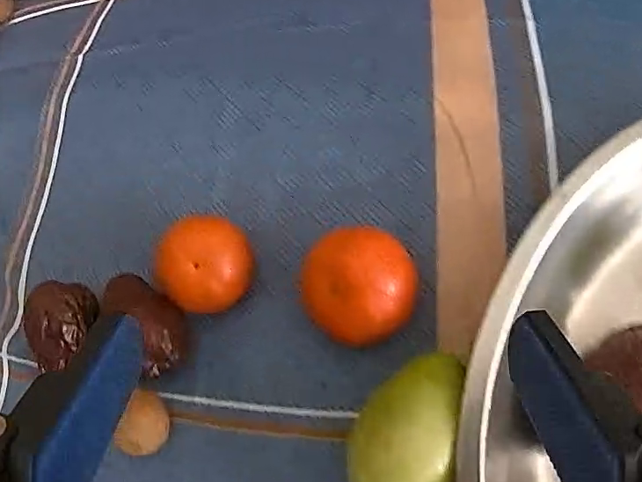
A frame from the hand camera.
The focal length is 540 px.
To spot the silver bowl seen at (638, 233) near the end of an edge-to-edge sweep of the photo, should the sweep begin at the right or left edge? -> Left.
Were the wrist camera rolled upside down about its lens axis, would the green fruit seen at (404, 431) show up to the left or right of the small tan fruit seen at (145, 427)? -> Left.
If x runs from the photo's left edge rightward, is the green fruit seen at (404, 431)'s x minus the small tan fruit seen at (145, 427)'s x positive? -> Yes.
